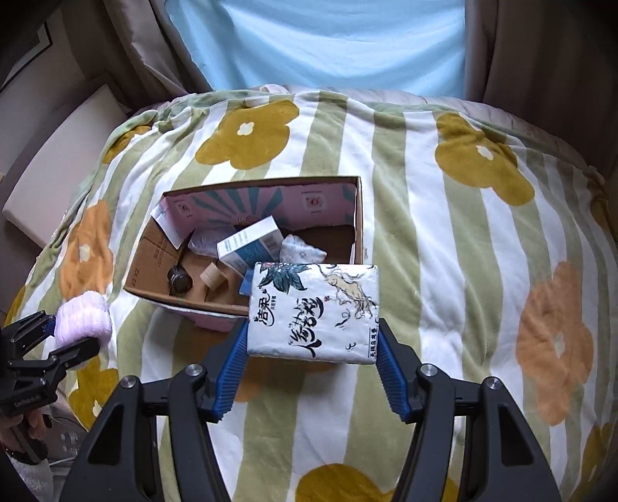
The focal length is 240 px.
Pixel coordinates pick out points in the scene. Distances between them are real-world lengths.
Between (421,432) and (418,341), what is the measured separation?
0.240 metres

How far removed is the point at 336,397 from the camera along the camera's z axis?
0.244m

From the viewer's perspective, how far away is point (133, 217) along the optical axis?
1.388 feet

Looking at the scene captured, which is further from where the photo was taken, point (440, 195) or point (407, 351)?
point (440, 195)

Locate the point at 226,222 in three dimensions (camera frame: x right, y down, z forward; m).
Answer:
(-0.139, -0.069, 0.374)

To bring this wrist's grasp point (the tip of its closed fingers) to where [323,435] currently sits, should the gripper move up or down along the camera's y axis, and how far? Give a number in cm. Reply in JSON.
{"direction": "down", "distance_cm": 16.7}

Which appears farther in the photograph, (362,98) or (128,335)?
(362,98)

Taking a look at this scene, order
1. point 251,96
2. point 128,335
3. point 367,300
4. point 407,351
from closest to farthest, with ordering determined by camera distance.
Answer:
point 407,351 → point 367,300 → point 128,335 → point 251,96

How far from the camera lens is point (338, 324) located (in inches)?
4.00

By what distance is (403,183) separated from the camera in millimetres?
386

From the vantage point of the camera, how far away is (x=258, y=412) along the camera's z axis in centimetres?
26.1

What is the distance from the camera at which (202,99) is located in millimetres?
575

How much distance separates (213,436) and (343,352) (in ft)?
1.002

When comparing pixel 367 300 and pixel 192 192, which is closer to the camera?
pixel 367 300

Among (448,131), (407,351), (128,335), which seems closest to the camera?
(407,351)

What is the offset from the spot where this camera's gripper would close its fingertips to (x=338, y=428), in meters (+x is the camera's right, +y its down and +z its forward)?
(0.033, 0.154, 0.096)

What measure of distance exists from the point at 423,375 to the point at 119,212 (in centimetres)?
63.5

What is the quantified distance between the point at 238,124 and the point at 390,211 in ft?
1.444

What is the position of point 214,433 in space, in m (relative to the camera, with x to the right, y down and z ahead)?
(-0.137, 0.245, 0.257)

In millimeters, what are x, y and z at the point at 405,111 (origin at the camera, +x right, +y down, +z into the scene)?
(239, -378, 461)

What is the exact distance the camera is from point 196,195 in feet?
1.052

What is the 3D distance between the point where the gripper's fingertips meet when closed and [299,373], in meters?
0.172

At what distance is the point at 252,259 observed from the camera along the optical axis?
315 mm

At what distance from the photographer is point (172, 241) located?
353 millimetres

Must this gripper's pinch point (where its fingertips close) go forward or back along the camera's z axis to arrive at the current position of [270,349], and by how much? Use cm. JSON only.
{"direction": "back", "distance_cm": 2.8}

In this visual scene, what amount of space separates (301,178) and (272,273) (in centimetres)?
19.3

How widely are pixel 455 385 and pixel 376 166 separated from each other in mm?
411
